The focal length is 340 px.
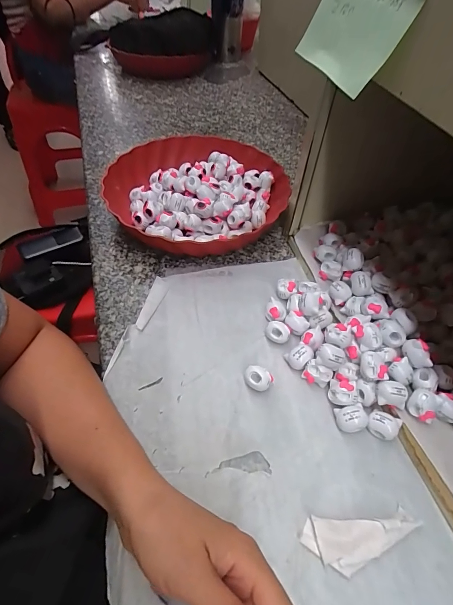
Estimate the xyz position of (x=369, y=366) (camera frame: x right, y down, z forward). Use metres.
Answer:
(0.125, 0.056, 0.294)

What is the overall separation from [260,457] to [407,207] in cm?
34.1

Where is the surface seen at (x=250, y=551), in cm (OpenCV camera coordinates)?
(1.3, 13.5, 18.3)

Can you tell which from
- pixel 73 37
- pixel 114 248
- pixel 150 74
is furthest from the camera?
pixel 73 37

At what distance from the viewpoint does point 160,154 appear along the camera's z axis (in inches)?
20.34

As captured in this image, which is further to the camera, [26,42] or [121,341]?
[26,42]

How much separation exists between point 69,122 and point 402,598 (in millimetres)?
1690

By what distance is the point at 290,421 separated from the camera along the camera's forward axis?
300 millimetres

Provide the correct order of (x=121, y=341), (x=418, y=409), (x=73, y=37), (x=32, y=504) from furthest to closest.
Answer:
(x=73, y=37) → (x=121, y=341) → (x=418, y=409) → (x=32, y=504)

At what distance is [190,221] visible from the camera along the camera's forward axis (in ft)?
1.366

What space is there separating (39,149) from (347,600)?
6.117ft

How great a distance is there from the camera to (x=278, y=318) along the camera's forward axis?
355mm

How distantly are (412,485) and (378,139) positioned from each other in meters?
0.298

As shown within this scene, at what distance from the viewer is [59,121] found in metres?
1.405

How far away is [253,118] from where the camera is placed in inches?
28.03

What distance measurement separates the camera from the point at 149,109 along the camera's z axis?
72.4cm

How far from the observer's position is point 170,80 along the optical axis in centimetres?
82.8

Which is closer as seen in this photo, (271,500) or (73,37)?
(271,500)

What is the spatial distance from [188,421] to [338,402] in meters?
0.134

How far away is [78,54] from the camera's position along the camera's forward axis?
92.5 centimetres

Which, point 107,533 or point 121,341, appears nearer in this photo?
point 107,533

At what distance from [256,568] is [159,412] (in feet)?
0.496

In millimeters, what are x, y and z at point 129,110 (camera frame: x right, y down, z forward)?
(-207, -409, 718)
